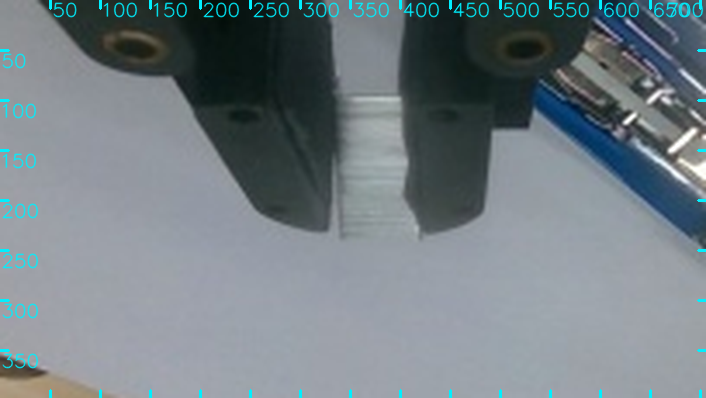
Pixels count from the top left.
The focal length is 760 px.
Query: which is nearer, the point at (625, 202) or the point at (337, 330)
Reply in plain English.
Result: In the depth comparison of the point at (625, 202) and the point at (337, 330), the closer one is the point at (625, 202).
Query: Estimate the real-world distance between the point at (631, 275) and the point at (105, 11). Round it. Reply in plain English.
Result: Between the point at (631, 275) and the point at (105, 11), the distance is 23 centimetres.
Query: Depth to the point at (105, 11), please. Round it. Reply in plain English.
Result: Seen from the camera, the point at (105, 11) lies at a depth of 7 centimetres.
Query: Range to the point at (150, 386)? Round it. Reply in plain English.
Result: The camera's distance to the point at (150, 386) comes out to 30 centimetres.
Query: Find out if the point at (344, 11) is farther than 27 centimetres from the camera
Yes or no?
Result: no
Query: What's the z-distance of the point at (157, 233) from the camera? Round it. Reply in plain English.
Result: The depth of the point at (157, 233) is 25 centimetres.
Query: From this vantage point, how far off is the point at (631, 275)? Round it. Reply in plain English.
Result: Along the camera's viewing axis, the point at (631, 275) is 25 centimetres out.
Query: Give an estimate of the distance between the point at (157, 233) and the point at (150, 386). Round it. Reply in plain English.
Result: The point at (157, 233) and the point at (150, 386) sit about 8 centimetres from each other.
